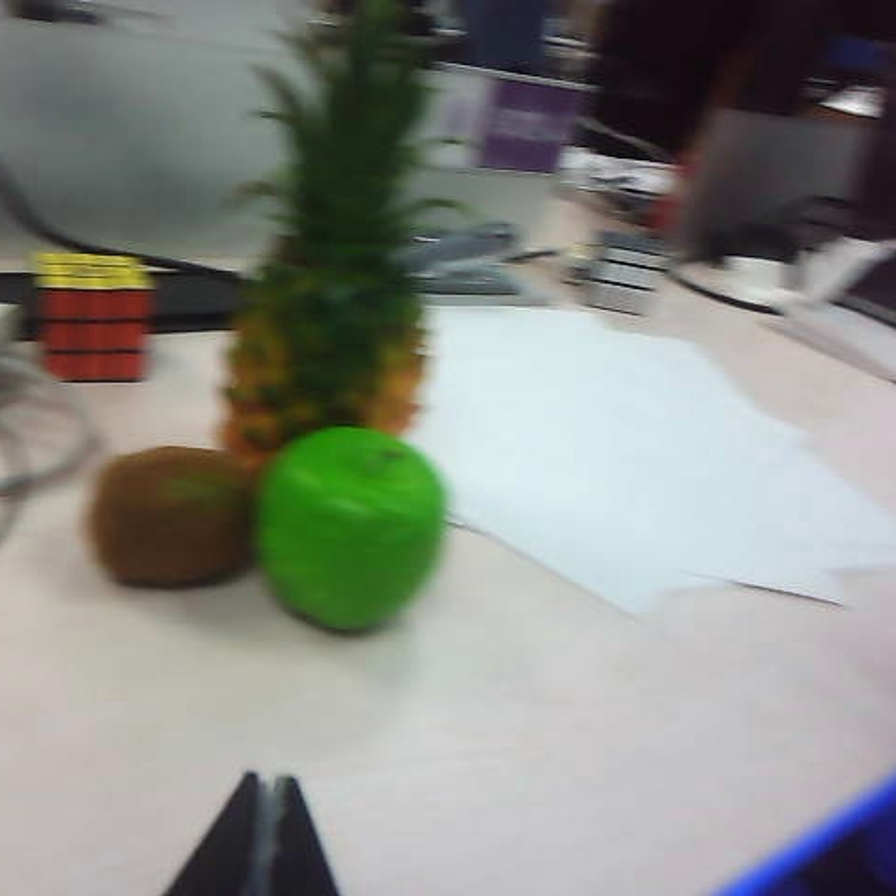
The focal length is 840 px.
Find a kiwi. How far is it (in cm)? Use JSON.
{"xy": [172, 508], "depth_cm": 32.9}
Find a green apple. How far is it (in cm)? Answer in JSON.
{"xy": [350, 504], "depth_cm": 31.5}
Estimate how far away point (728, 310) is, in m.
0.852
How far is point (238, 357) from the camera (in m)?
0.383
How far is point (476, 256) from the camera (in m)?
0.741
